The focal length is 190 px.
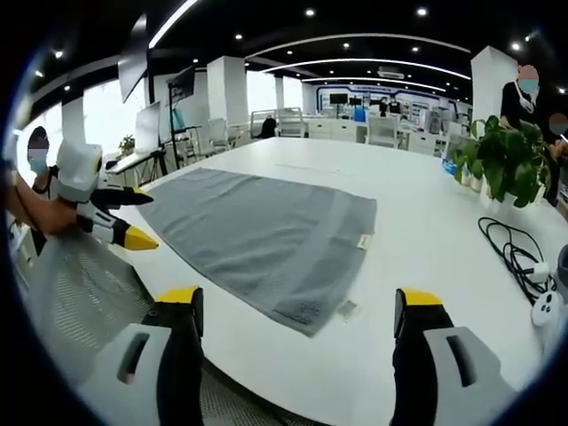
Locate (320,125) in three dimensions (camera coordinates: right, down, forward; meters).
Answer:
(0.424, -1.285, 2.745)

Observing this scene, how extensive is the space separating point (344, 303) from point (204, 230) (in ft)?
0.936

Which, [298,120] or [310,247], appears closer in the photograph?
[310,247]

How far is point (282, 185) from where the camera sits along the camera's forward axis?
510 mm

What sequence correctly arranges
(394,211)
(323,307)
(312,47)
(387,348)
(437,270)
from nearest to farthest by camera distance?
1. (387,348)
2. (323,307)
3. (437,270)
4. (394,211)
5. (312,47)

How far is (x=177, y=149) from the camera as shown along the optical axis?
6.560 ft

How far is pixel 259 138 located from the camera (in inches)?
112.89

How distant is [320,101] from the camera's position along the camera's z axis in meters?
6.272

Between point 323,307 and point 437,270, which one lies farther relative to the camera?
point 437,270

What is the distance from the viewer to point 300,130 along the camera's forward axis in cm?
290.2

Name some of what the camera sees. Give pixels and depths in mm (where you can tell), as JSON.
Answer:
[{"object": "white plug block", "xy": [546, 311]}, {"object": "potted plant", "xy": [506, 155]}, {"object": "towel", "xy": [266, 234], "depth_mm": 327}]

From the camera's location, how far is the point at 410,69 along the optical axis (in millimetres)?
3858

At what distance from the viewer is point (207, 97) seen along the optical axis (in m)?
4.193

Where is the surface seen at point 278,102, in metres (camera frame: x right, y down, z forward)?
(-0.555, -3.736, 5.959)

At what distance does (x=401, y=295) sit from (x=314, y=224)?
258mm

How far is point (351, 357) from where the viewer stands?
0.138 m

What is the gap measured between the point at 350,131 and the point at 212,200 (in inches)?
101.32

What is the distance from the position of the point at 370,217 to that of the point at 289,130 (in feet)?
9.519
